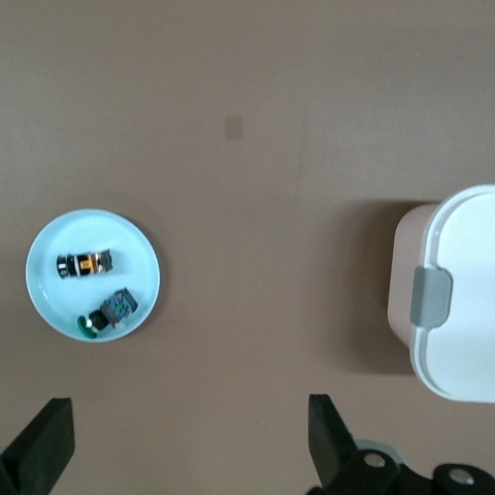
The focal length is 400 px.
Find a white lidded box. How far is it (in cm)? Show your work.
Pixel: (494, 309)
Opposite edges: (466, 189), (466, 400)
Apparent size = 400 - 189 = 211 px
Physical size ≈ 22.8 cm
Depth = focal length · physical size / apparent size = 400 · 22.8 / 211 = 43.2 cm
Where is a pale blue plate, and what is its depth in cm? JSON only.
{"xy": [135, 256], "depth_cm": 56.1}
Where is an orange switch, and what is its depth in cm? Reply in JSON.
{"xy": [85, 264], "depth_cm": 53.0}
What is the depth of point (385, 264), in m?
0.567
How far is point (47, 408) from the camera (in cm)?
13.9
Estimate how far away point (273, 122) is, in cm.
53.9
